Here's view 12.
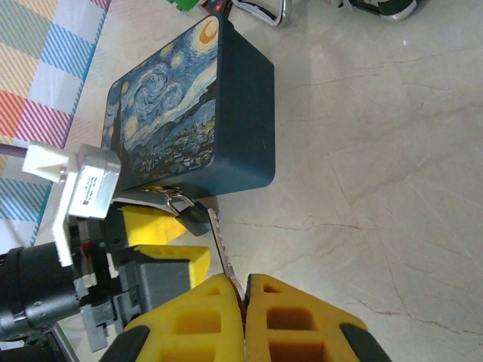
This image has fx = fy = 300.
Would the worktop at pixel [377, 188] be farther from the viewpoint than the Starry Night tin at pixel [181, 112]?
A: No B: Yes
A
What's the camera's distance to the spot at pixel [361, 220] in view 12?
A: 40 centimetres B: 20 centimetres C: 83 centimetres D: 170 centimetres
B
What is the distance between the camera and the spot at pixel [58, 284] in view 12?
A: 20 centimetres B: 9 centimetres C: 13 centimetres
A
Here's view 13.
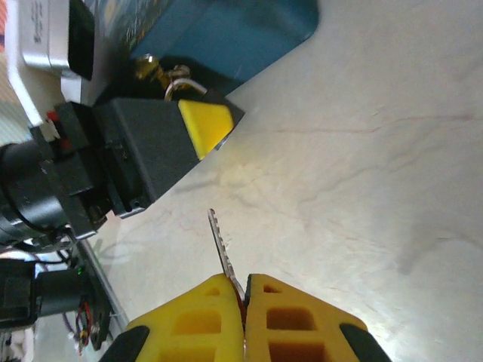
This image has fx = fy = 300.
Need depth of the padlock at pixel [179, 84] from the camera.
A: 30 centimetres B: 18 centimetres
B
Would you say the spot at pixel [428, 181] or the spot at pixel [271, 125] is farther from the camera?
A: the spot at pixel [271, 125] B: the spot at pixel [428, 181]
A
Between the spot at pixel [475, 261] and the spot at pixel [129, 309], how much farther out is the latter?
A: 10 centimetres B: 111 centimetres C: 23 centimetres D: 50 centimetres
C
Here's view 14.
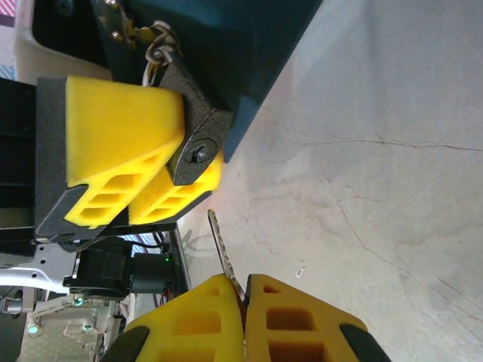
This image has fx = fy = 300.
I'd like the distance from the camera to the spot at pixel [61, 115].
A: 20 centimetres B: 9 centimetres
B
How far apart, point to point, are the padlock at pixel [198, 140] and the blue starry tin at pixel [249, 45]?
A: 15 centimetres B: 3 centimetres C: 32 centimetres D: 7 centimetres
B
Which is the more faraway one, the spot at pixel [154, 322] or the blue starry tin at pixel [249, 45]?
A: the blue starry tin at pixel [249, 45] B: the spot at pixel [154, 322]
A
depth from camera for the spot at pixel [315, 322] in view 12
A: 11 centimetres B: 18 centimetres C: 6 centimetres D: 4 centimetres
C
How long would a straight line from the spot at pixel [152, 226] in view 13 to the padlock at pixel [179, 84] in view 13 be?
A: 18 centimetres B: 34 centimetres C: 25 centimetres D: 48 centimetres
A
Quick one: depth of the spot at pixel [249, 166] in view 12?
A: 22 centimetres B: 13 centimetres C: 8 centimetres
A
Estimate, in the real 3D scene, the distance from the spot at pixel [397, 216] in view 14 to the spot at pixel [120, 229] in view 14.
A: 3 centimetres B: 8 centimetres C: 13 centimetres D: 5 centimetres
C
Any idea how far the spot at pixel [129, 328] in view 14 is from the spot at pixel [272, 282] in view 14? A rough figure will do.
4 centimetres
